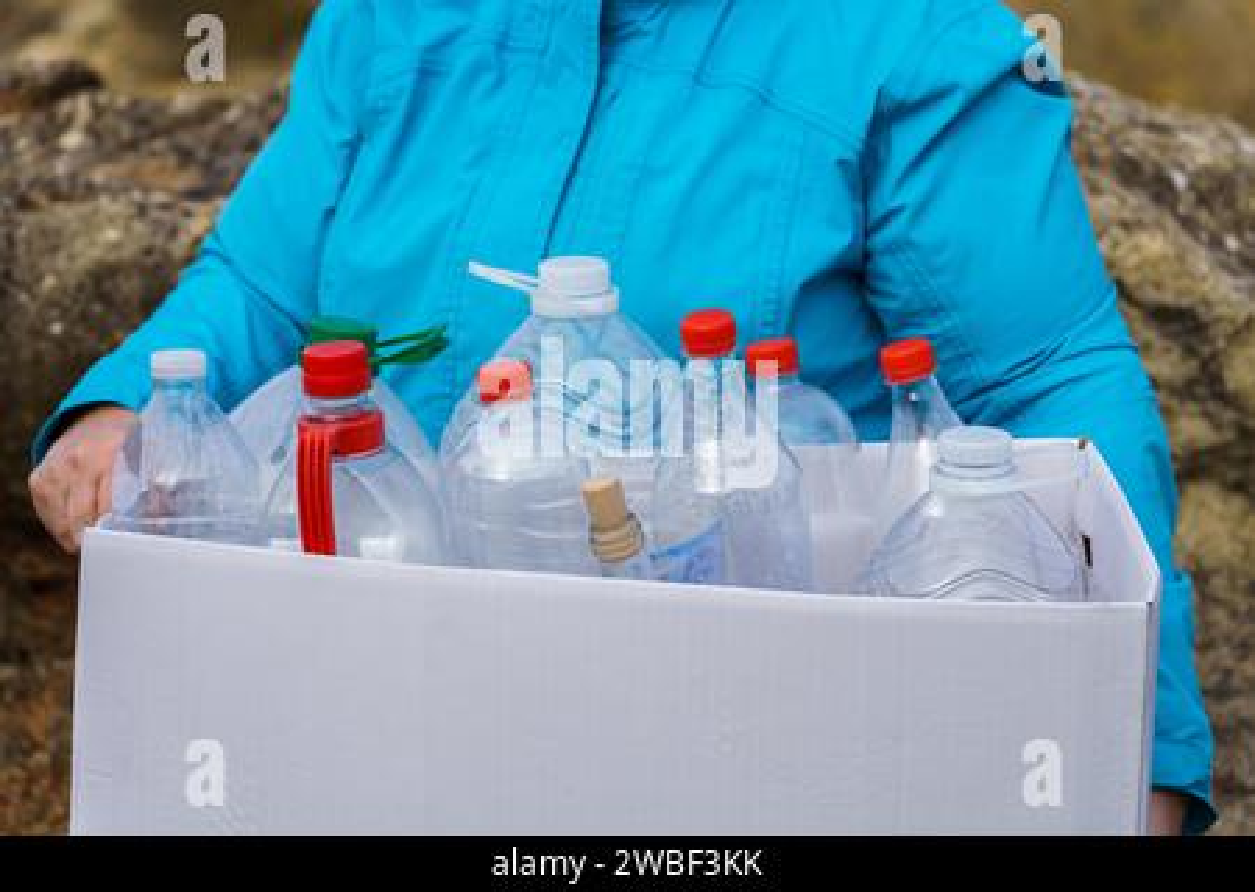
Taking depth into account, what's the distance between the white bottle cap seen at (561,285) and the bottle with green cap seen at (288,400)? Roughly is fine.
It's about 22 centimetres.
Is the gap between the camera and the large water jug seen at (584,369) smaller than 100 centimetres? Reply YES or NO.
NO
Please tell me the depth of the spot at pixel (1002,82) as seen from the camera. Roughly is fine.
It's 196 centimetres away.
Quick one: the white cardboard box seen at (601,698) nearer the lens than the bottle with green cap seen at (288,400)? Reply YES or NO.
YES
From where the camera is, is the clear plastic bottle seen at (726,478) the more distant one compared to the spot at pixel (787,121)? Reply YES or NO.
NO
